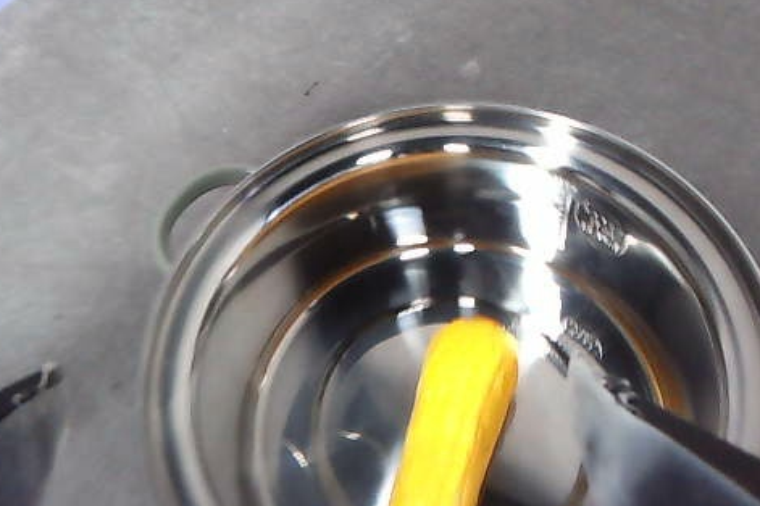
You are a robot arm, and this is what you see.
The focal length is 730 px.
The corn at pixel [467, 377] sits 19 cm from the gripper's fingertips.
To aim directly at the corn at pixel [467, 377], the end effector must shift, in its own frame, down.
